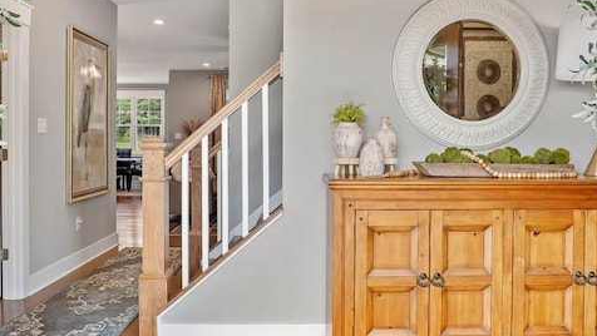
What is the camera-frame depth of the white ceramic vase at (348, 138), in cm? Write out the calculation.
Edge pixels: (348, 122), (348, 158)
Actual span parallel to the image plane ≈ 18.6 cm
Apparent span = 158 - 122 = 36 px
Focal length ≈ 460 px
Distance = focal length · actual span / apparent span = 460 · 18.6 / 36 = 237.7 cm
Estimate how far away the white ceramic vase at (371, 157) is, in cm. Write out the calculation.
Edge pixels: (372, 138), (372, 177)
Actual span parallel to the image plane ≈ 19.4 cm
Apparent span = 177 - 138 = 39 px
Distance = focal length · actual span / apparent span = 460 · 19.4 / 39 = 228.8 cm
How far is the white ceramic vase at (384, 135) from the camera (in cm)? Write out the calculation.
Edge pixels: (380, 121), (395, 156)
Actual span parallel to the image plane ≈ 19.9 cm
Apparent span = √((395 - 380)² + (156 - 121)²) = 38 px
Distance = focal length · actual span / apparent span = 460 · 19.9 / 38 = 240.9 cm
